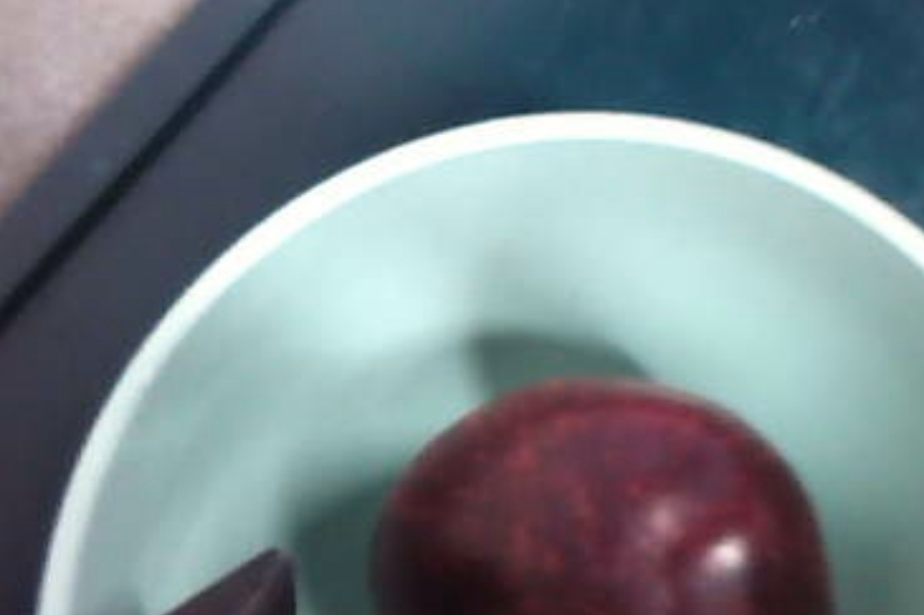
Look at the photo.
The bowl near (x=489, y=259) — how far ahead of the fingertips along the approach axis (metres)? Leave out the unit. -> 0.048
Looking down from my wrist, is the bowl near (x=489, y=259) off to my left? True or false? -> true
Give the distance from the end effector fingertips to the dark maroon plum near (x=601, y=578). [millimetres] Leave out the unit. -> 3
